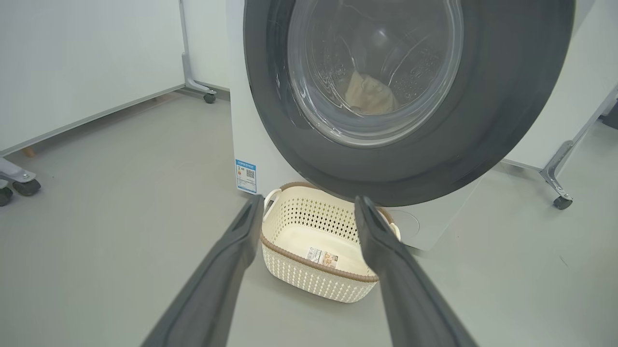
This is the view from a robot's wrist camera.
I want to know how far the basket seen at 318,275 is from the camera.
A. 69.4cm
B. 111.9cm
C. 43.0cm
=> C
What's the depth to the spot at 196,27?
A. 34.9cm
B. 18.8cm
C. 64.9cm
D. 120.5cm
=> D
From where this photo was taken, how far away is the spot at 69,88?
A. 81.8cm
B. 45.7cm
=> A
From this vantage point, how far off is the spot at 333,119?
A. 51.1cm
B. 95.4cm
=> A
